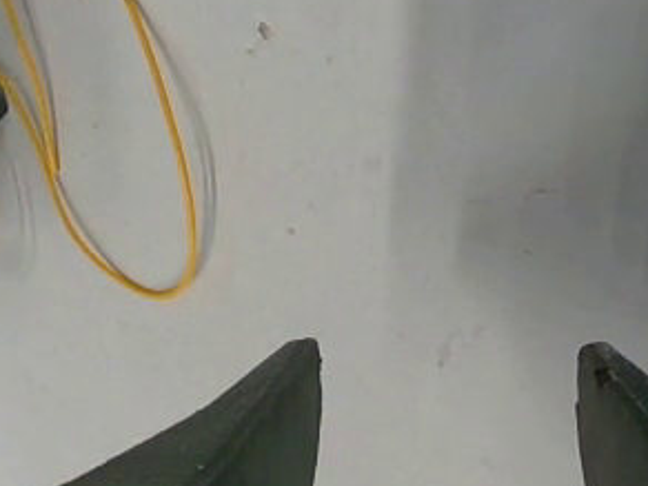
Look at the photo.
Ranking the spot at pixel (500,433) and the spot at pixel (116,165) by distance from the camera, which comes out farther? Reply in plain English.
The spot at pixel (116,165) sits farther back.
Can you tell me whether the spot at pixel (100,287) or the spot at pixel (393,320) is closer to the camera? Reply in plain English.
The nearer one is the spot at pixel (393,320).
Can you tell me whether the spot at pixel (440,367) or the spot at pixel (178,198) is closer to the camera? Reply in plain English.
the spot at pixel (440,367)
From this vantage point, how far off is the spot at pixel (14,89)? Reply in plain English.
Roughly 267 millimetres.
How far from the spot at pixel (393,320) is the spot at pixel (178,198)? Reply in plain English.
My estimate is 71 millimetres.
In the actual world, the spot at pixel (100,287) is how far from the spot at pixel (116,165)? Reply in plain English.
About 46 millimetres apart.
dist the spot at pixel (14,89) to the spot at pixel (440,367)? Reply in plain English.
Estimated: 156 millimetres.
